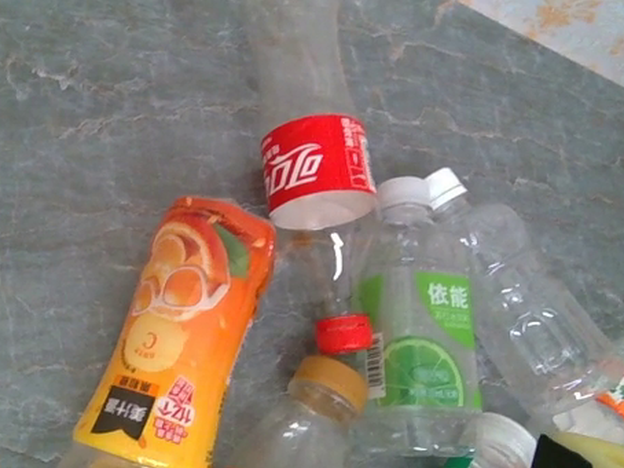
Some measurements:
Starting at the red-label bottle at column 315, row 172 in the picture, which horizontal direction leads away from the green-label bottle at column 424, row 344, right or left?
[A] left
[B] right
A
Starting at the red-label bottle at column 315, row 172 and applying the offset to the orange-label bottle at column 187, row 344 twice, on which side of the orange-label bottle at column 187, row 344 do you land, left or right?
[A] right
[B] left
B
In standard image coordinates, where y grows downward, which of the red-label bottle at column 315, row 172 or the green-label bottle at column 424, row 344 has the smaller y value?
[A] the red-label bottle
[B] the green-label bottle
A
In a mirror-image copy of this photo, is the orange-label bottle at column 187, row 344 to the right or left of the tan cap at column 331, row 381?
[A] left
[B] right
B
